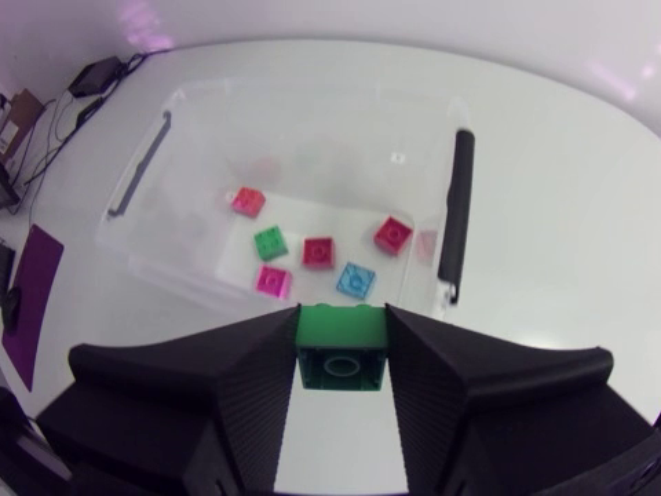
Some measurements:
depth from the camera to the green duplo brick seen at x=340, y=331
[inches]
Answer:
Maybe 4.4 in.
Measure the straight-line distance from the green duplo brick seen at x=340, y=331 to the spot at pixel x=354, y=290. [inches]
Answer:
approx 8.3 in
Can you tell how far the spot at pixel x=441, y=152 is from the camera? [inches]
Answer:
9.1 in from the camera.
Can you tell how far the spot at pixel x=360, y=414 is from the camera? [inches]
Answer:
I'd estimate 11.7 in.
